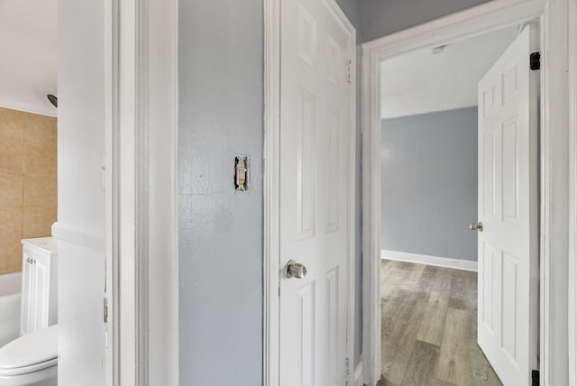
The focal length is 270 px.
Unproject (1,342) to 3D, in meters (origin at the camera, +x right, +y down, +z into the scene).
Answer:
(-2.34, 1.22, 2.18)

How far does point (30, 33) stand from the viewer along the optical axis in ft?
5.35

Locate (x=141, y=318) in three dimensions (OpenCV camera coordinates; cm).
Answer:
(-29, 25, 54)

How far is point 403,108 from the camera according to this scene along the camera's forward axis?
13.3 feet

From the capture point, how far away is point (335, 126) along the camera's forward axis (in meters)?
1.34

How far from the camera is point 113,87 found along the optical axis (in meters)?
0.55

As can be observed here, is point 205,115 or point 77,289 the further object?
point 77,289

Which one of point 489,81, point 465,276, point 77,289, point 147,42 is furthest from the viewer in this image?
point 465,276

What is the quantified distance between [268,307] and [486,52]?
289 centimetres

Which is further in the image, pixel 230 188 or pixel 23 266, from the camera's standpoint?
pixel 23 266

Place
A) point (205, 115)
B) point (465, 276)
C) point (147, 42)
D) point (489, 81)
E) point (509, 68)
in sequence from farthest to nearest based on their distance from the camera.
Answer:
point (465, 276) > point (489, 81) > point (509, 68) > point (205, 115) > point (147, 42)

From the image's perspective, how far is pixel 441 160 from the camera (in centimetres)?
414

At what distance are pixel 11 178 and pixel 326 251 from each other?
3.09m

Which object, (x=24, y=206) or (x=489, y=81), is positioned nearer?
(x=489, y=81)

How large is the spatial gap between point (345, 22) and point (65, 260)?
1677mm

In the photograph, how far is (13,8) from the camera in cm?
142

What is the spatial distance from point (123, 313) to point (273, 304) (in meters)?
0.46

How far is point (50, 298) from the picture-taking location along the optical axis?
171cm

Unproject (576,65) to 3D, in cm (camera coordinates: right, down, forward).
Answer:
(114, -50, 106)

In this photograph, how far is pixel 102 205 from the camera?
0.83m

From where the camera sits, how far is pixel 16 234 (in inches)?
101

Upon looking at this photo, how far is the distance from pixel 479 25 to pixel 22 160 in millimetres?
3766

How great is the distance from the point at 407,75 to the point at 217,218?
9.66 feet
